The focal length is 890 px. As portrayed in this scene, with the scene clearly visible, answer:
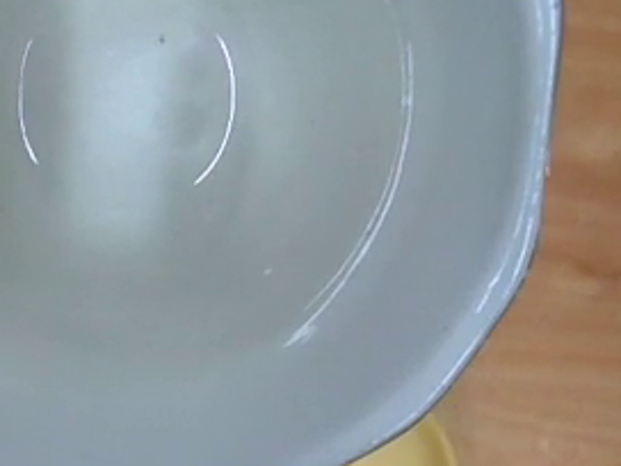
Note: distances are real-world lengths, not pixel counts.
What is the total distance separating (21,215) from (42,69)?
0.020 m

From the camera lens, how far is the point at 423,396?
0.293ft

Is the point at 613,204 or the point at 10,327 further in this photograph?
the point at 613,204

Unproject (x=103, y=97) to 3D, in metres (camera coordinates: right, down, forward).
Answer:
(-0.027, -0.018, 0.116)

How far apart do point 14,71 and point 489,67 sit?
5.8cm

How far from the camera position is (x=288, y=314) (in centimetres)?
10.4

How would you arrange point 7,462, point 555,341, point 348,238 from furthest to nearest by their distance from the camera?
point 555,341, point 348,238, point 7,462

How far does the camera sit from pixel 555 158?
0.332 meters

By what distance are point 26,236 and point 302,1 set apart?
4.4cm

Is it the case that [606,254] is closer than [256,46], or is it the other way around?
[256,46]

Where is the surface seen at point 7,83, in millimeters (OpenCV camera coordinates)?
(-39, -19, 112)

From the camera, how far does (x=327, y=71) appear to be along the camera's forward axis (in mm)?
113

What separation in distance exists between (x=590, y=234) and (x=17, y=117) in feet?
0.845

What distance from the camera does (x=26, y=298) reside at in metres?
0.102

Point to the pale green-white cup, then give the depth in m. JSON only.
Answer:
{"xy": [106, 126], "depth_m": 0.116}

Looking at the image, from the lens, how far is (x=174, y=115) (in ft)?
0.386

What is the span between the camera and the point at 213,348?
0.102 metres

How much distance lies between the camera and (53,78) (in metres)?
0.114
